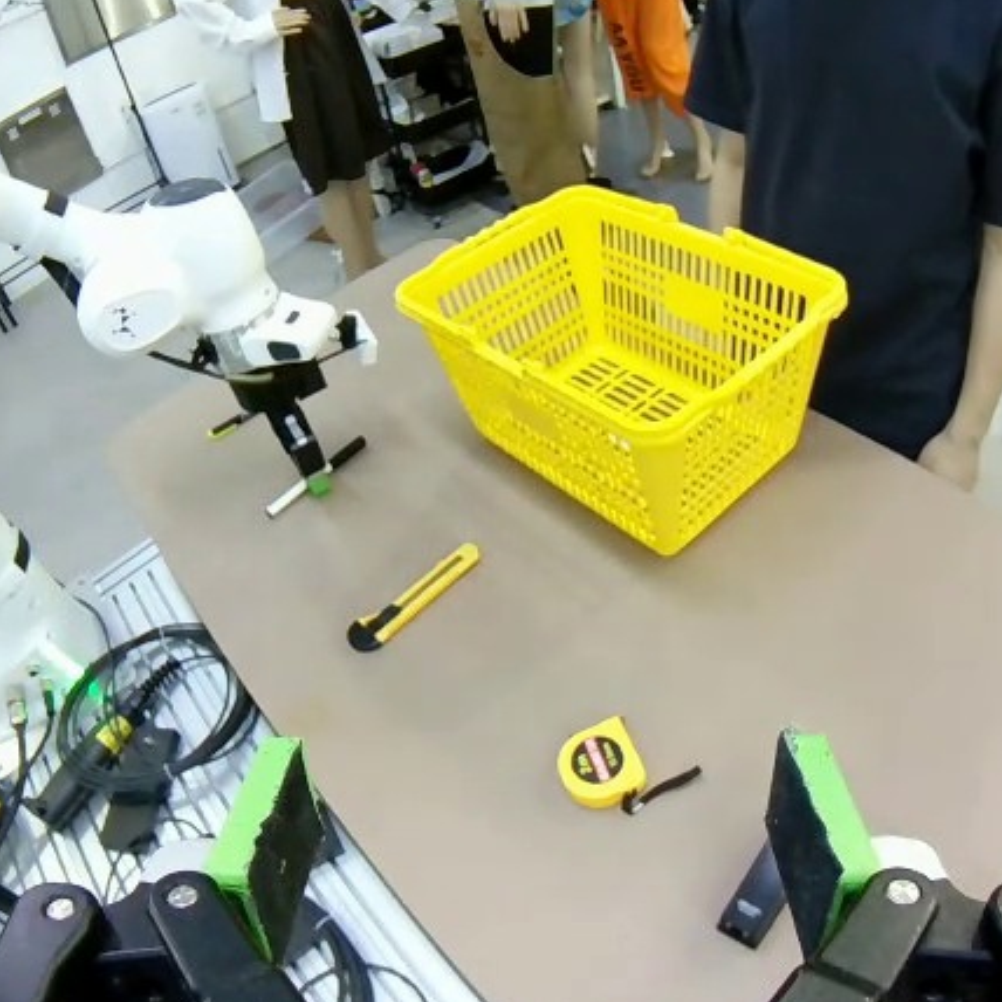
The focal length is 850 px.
Question: Before I do anything, I need to know how wide the basket is.
(A) 36.7 centimeters
(B) 8.7 centimeters
(C) 17.9 centimeters
(D) 75.4 centimeters
Answer: (A)

Question: Looking at the small round yellow tape measure, how wide is it?
(A) 1.7 centimeters
(B) 0.9 centimeters
(C) 3.2 centimeters
(D) 5.8 centimeters
Answer: (D)

Question: Depth to the small round yellow tape measure, please.
(A) 174.3 centimeters
(B) 59.6 centimeters
(C) 101.9 centimeters
Answer: (B)

Question: How far are the small round yellow tape measure located at [605, 771] and the basket located at [630, 349] from each other?
(A) 49.7 centimeters
(B) 91.3 centimeters
Answer: (A)

